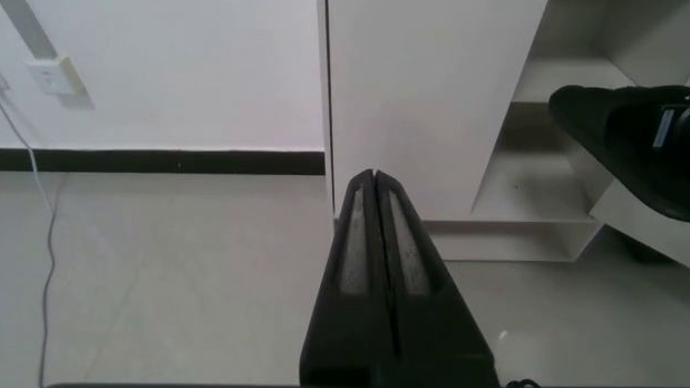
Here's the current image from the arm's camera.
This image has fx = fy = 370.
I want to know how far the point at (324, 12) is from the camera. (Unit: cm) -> Roughly 43.9cm from the viewpoint.
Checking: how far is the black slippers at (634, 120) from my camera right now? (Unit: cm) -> About 42.2cm from the camera.
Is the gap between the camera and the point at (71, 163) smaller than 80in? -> Yes
